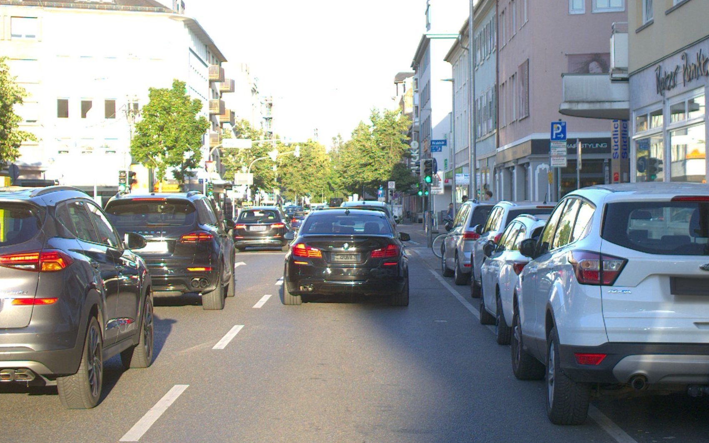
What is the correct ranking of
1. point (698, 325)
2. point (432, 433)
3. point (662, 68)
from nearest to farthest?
point (698, 325) < point (432, 433) < point (662, 68)

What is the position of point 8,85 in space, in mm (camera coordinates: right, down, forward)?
(-10735, -4190, 44323)

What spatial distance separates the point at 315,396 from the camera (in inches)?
457

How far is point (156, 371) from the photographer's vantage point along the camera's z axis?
13.0m

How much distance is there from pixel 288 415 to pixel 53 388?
1705 mm

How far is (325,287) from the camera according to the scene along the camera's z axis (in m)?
20.5

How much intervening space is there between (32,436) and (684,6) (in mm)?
22226

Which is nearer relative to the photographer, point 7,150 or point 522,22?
point 7,150

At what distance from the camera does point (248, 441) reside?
9258 millimetres

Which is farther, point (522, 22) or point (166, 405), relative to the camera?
point (522, 22)

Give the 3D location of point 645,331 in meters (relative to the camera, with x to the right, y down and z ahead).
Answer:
(1.84, 0.69, 9.00)

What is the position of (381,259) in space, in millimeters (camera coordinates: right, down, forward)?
(391, 541, 20453)

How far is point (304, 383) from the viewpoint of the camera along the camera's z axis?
486 inches

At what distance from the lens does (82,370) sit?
32.7 feet

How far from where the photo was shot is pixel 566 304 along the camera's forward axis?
9.57m

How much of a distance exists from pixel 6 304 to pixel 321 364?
4.78 m

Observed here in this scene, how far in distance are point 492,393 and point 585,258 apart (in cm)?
277

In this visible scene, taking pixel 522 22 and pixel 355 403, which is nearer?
pixel 355 403

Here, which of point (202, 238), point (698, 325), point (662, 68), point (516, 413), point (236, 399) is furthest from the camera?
point (662, 68)

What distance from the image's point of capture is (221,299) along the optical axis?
66.1 feet

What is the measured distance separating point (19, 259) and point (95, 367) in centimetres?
98

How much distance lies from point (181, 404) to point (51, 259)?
72.9 inches

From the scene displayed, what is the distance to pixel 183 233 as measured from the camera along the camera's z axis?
1952cm
